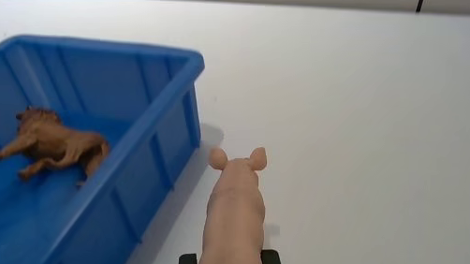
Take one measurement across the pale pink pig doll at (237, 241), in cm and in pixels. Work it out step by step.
Actual span ≈ 2.7 cm
Edges: (202, 241), (263, 242)
Span in the image = √((263 - 202)² + (242 - 241)²) = 61 px
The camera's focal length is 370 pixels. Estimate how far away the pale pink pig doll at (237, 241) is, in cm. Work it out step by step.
Depth = focal length × actual span / span in the image = 370 × 2.7 / 61 = 16.4 cm
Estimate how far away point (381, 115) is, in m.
0.305
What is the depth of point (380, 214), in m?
0.237
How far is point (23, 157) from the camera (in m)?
0.301
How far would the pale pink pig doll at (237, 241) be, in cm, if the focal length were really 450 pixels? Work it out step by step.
Depth = focal length × actual span / span in the image = 450 × 2.7 / 61 = 19.9 cm
